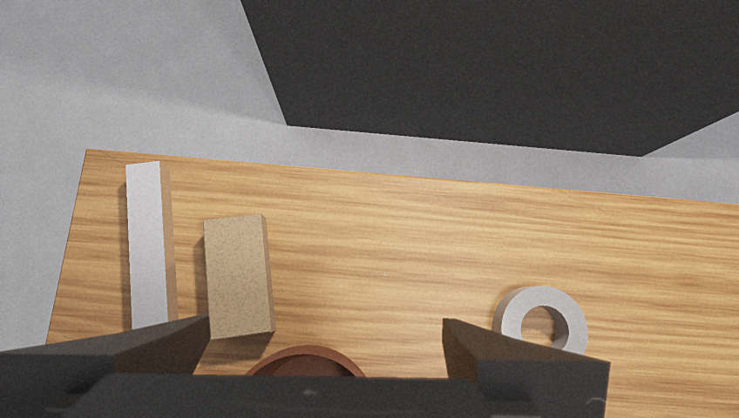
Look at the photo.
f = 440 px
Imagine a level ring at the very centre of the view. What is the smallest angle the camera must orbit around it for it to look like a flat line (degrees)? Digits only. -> 79
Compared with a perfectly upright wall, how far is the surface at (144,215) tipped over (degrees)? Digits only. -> 90
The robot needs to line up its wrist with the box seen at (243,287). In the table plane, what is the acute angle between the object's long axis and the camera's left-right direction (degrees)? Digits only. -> 82
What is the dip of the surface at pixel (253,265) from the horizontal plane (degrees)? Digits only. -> 0
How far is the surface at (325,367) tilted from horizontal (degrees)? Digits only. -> 0
